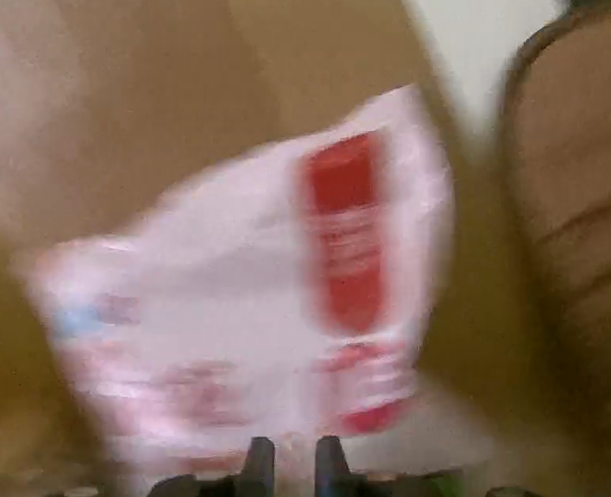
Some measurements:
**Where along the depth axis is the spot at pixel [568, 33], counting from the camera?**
25.6 centimetres.

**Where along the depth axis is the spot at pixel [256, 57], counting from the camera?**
29.7 centimetres.

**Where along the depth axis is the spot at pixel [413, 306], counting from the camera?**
25.3 centimetres.

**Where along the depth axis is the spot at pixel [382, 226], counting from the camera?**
27.2 centimetres.

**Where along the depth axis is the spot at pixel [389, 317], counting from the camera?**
25.3 centimetres.

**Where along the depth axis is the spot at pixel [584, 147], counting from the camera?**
26.4 centimetres.

